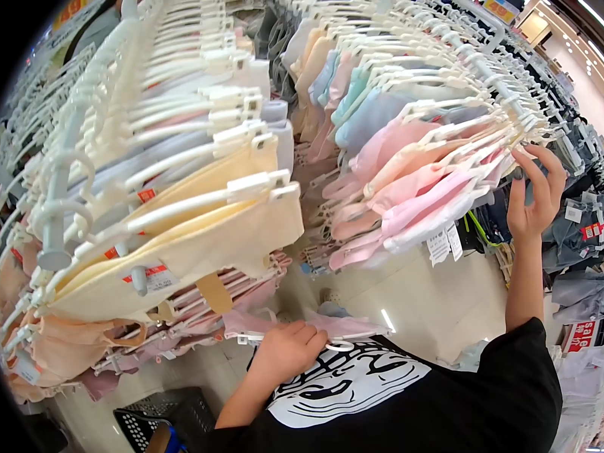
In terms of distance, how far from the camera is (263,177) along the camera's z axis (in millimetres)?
136

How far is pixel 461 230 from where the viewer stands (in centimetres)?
117.5

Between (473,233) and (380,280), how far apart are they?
0.662 meters

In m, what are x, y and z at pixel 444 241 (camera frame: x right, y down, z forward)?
(0.214, 0.020, 0.306)

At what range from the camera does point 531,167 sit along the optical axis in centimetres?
13.2

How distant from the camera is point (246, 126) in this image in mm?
148

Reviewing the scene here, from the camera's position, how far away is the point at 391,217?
19.6 centimetres

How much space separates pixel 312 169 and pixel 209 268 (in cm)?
41.5

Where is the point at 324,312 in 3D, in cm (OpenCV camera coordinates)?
(7.9, 31.4, 81.5)

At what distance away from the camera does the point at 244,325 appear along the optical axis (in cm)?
33.2

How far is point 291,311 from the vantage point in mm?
1212

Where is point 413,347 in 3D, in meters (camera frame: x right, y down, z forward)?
(0.797, 0.892, 1.407)

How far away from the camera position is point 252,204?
0.155 m

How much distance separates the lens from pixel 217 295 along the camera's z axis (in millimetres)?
258
